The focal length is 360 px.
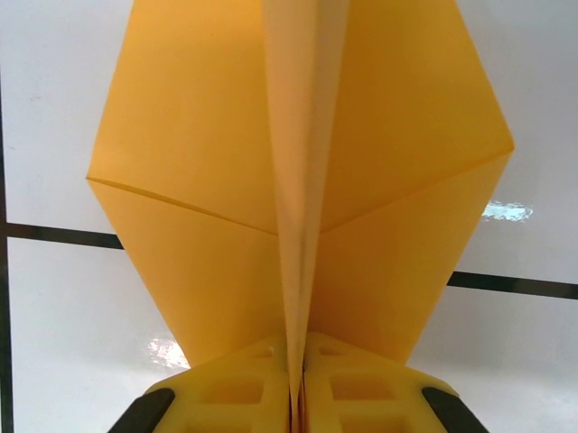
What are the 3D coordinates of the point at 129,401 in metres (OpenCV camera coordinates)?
(-0.046, 0.053, 0.103)

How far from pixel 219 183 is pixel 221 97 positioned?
0.020 m

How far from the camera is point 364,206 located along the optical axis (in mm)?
84

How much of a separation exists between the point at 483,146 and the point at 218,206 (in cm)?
6.4

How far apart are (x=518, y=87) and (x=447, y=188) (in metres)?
0.029

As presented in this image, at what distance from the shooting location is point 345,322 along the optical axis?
9.0 cm

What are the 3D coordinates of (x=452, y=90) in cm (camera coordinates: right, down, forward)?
(3.7, -2.9, 8.0)

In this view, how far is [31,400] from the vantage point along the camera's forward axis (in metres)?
0.105

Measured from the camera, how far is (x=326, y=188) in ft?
0.277

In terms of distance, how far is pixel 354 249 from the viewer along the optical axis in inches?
3.38

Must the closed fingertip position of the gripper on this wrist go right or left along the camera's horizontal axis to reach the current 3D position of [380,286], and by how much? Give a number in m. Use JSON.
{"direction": "right", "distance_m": 0.020}

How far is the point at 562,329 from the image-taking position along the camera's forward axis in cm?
9.0

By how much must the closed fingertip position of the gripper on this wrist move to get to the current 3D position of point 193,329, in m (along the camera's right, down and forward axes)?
(-0.027, -0.006, 0.000)

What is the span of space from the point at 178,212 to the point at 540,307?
0.310ft

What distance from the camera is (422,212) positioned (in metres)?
0.084

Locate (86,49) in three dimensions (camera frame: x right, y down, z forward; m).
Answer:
(-0.050, -0.043, 0.088)

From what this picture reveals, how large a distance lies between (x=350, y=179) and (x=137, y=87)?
0.055 m

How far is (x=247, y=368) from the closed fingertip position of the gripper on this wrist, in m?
0.025

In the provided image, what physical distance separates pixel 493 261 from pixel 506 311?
1.4 cm

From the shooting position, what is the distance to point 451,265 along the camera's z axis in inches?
3.40

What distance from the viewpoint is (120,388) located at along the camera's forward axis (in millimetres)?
103

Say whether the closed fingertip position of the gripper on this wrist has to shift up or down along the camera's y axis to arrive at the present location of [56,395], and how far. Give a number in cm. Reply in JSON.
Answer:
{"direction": "down", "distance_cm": 1.8}
